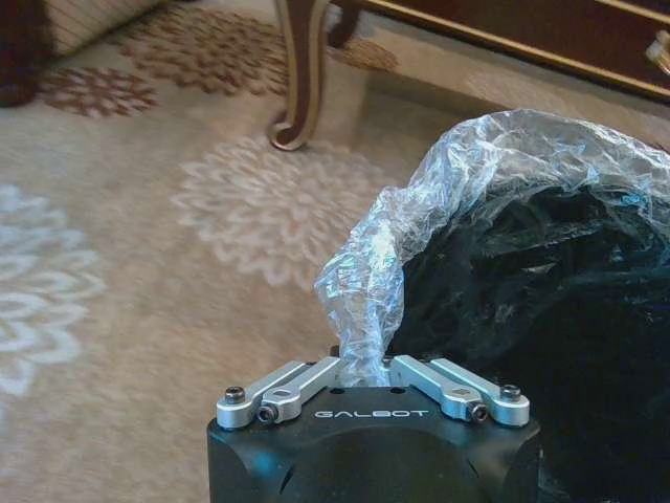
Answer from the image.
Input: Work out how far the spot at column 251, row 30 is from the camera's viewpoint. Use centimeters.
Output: 131.6 cm, roughly.
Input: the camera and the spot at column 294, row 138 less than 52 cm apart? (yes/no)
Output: no
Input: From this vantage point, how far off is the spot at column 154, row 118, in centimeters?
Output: Estimated at 85.1 cm.
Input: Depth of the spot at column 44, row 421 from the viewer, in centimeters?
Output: Roughly 42.6 cm from the viewpoint.
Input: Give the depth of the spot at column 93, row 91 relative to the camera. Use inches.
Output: Looks like 34.2 in.
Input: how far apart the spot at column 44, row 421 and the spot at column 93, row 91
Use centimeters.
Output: About 71.5 cm, straight-line.
